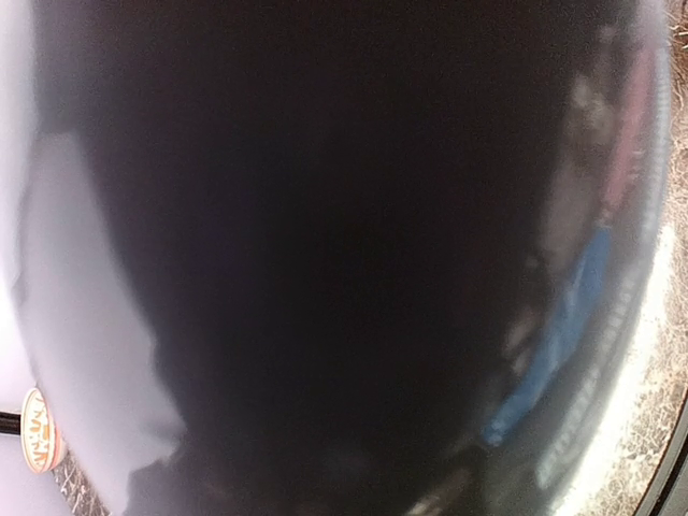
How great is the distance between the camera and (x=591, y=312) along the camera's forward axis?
0.871 ft

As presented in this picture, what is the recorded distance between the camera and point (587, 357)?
0.848 ft

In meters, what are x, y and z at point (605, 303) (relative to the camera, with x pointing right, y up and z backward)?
(0.240, -0.039, -0.264)

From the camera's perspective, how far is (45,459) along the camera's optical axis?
33.0 cm

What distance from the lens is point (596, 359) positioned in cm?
25.5

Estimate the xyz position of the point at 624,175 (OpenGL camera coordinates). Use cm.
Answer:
(27.8, 8.0, -27.2)

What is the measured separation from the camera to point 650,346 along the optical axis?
168 mm

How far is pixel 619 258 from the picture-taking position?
26.7 cm

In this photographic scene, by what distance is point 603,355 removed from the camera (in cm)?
25.4

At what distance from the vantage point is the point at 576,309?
10.52 inches

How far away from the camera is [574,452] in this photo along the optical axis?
23.5 cm

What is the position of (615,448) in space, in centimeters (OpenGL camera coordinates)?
(17.0, -11.5, -15.8)

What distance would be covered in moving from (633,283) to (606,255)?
3.9cm
